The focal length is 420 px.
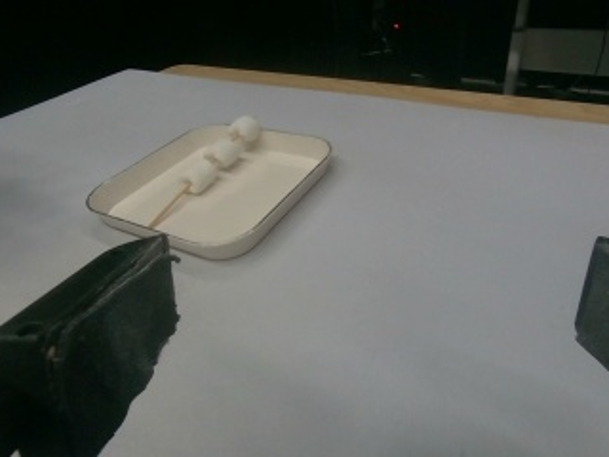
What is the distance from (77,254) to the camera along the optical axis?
0.293 meters

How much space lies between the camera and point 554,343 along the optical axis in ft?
0.606

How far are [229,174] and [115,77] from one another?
1.364 ft

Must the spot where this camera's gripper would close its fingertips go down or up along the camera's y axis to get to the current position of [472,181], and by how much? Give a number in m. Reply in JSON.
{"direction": "up", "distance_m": 0.041}

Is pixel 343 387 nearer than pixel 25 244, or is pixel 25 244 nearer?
pixel 343 387

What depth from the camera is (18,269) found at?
0.947 ft

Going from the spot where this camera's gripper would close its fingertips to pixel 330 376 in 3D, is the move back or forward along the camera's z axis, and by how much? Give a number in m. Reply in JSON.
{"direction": "forward", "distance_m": 0.079}

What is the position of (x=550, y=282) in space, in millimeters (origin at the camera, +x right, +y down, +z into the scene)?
(133, 29, 214)

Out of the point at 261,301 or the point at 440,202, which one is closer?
the point at 261,301

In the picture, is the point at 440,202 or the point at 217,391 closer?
the point at 217,391

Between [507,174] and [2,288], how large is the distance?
35.3 centimetres

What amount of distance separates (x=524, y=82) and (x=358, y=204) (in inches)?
63.76

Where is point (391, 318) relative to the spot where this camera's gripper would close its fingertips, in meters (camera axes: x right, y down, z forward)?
(0.028, 0.040, 0.099)

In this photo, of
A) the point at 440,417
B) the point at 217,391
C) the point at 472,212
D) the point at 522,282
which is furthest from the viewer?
the point at 472,212

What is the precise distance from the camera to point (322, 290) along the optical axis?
0.768 ft

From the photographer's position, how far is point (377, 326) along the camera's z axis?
0.209 meters

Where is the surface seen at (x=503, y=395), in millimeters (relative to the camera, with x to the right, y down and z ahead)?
(85, 71, 170)

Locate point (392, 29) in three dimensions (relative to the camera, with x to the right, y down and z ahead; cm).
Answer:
(39.6, -88.6, 181.1)

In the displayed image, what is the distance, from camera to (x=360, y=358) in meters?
0.195

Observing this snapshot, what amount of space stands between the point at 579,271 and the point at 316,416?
0.161 metres

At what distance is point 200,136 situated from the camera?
0.397 metres

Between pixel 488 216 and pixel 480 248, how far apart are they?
3.5 centimetres

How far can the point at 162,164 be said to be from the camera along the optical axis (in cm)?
36.8

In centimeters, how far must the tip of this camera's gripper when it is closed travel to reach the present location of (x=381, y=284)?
12.4

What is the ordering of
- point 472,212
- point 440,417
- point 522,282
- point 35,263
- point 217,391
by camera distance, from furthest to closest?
point 35,263 → point 472,212 → point 522,282 → point 217,391 → point 440,417

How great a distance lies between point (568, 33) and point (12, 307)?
173.1 cm

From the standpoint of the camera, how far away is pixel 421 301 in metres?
0.217
